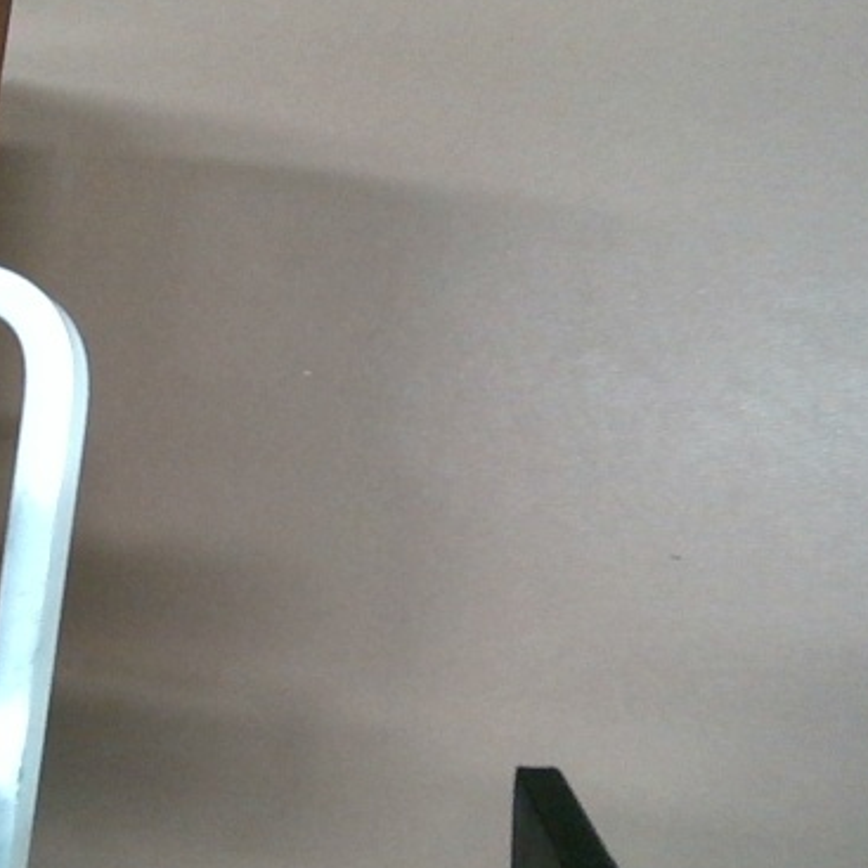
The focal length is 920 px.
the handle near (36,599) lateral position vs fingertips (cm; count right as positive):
-3.0
